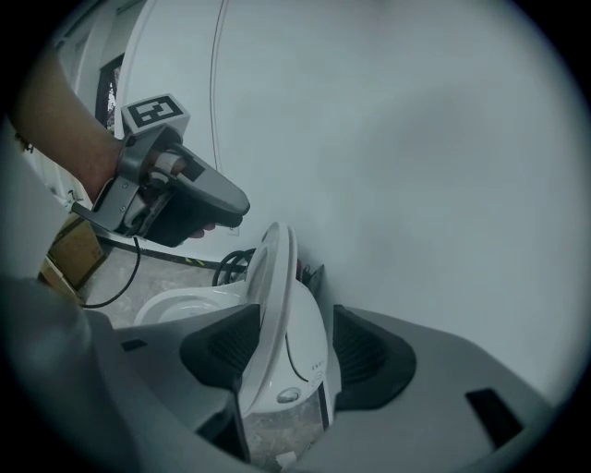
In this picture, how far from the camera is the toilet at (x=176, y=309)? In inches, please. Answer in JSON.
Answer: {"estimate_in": 16.9}
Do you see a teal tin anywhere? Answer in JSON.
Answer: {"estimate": false}
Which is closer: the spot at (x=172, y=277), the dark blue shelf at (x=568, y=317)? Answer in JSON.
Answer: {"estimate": null}
